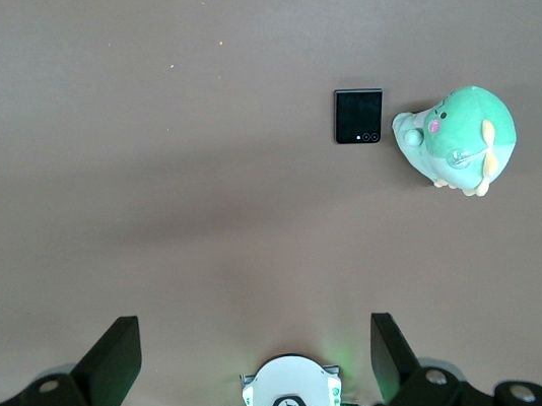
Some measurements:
Which of these is tinier in real life, the plush toy or the phone?
phone
Should the phone be slid right or left to be centred horizontally, assuming the camera doesn't move?
left
Horizontal direction for moving the plush toy to the phone? (left/right)
left
